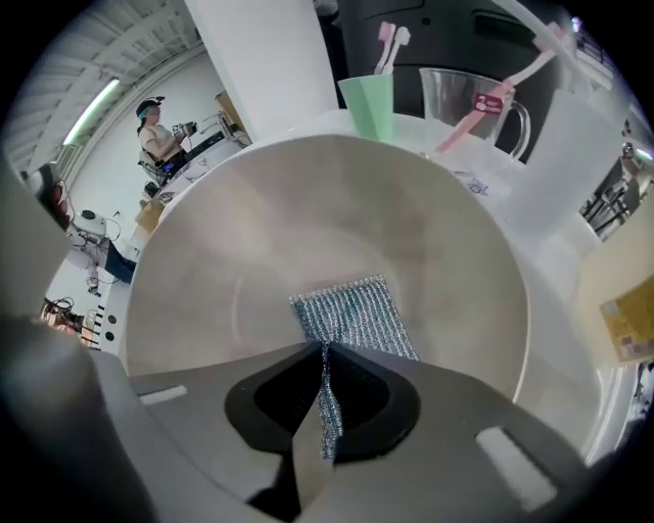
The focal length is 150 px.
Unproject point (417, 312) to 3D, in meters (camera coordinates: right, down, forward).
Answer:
(0.091, 0.046, 0.138)

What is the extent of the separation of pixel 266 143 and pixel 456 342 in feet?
1.493

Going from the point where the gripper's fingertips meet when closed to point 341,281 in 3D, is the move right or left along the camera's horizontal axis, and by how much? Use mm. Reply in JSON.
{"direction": "right", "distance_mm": 25}

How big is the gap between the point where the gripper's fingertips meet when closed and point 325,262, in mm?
94

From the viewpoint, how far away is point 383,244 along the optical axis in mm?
168

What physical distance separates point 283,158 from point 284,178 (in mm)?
22

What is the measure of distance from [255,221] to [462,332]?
0.795ft

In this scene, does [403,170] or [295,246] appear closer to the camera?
[403,170]

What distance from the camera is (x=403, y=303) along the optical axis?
0.489 ft

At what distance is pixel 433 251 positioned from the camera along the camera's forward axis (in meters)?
0.134

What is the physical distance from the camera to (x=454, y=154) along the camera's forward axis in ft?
0.358

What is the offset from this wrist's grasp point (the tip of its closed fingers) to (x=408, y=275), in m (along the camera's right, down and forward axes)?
(0.095, -0.043, 0.046)

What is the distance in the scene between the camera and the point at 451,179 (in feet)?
0.342

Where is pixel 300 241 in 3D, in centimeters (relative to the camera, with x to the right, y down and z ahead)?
(-3.1, -3.0, 19.1)

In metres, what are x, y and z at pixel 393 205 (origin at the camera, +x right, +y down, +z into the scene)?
(0.072, -0.063, 0.150)

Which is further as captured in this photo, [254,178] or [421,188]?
[254,178]

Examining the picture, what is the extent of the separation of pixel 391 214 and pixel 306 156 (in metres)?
0.114

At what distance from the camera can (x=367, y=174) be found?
147 millimetres

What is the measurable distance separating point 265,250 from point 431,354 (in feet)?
0.693

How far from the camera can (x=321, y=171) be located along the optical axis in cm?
15.9

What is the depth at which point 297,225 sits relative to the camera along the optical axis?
7.54 inches

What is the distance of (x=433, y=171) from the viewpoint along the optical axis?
0.111 m

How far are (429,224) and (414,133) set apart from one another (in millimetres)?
160
